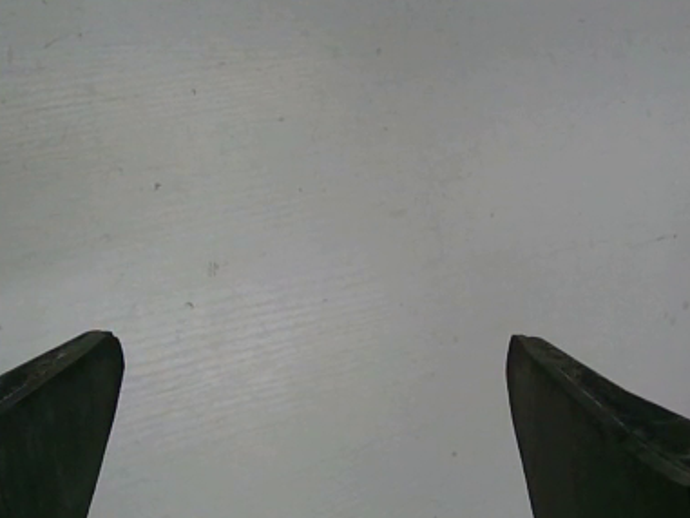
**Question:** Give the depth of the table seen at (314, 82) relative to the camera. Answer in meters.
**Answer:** 0.35 meters

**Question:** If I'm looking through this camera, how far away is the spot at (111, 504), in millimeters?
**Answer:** 313 millimeters

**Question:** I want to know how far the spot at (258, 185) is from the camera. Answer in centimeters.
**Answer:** 34 centimeters

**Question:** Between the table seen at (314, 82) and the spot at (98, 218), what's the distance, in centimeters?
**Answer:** 12 centimeters

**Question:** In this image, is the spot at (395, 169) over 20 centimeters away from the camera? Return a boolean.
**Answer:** true

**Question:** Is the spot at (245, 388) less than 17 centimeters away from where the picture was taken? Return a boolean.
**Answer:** false

